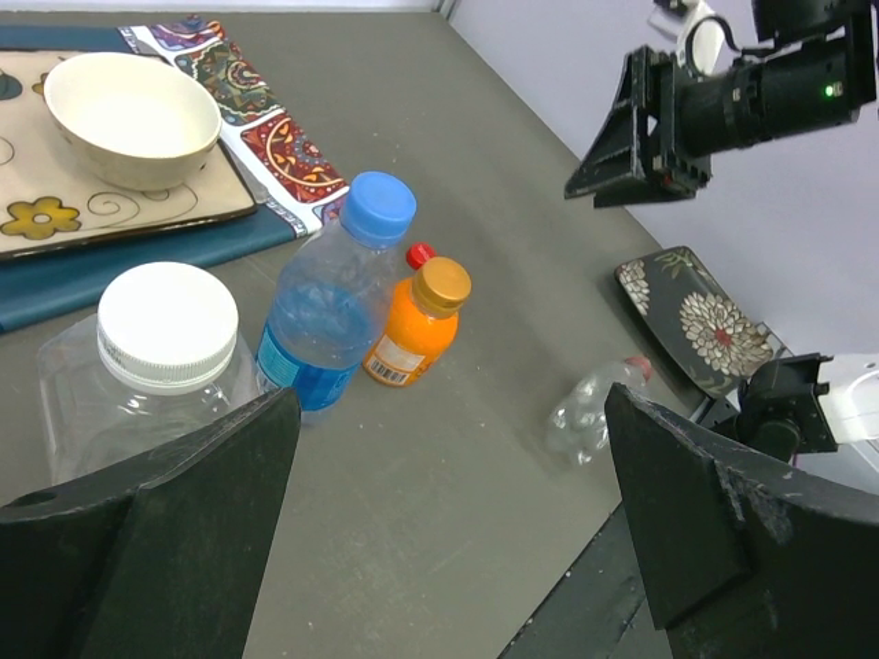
Would the lens need a longer focus distance for the blue cap seen at [379, 206] than for the red cap seen at [422, 247]?
No
Suppose the image is rotated so its right edge becomes the top edge. Would the white cap seen at [166, 315] be above or below the red cap seen at [422, 247]?
Below
If the robot's rightward approach in the camera view was meant to end in line with the white cap seen at [166, 315], which error did it make, stopped short or overshot?
Overshot
Suppose the image is mirrored top-to-bottom; is the white cap seen at [166, 315] then positioned lower in it than the blue cap seen at [379, 206]?
No
With only the camera's flash lighting them and equally reflective surfaces, which should I tell someone will look dimmer, the red cap seen at [422, 247] or the blue cap seen at [379, 206]?
The red cap
